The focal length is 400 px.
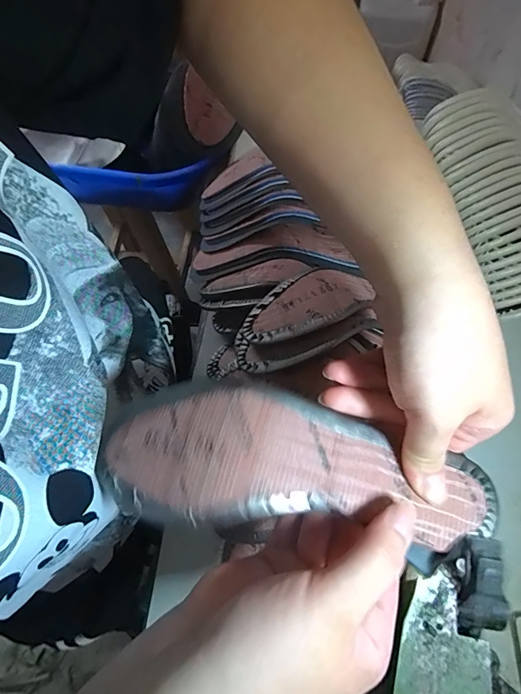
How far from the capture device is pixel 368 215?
0.585 ft

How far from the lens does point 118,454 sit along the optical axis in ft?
0.775

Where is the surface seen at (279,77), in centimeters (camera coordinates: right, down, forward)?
(0.9, -12.7, 18.7)

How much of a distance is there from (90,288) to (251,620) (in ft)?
0.731

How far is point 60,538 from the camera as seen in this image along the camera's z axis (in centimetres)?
21.0

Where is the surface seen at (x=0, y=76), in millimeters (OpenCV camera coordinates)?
(-124, -129, 190)

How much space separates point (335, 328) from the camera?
1.092 ft

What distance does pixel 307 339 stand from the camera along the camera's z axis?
1.095 ft

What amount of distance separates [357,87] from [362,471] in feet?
0.613

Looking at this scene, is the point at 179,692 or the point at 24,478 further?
the point at 24,478

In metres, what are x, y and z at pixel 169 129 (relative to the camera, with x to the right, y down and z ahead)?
(-0.127, -0.304, 0.555)

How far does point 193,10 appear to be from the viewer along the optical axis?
20.6 centimetres

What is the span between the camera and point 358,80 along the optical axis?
18.3cm

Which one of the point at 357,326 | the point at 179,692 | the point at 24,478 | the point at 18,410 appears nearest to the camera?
the point at 179,692

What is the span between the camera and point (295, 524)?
0.742 feet

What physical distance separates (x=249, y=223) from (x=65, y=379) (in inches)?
11.88

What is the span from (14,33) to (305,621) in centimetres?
28.8

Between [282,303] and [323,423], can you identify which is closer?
[323,423]

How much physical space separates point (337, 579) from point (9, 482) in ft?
0.497

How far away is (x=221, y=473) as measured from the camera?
200 millimetres

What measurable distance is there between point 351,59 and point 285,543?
9.73 inches

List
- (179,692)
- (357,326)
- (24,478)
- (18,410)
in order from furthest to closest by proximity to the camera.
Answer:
(357,326) > (18,410) > (24,478) > (179,692)

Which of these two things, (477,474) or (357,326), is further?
(357,326)
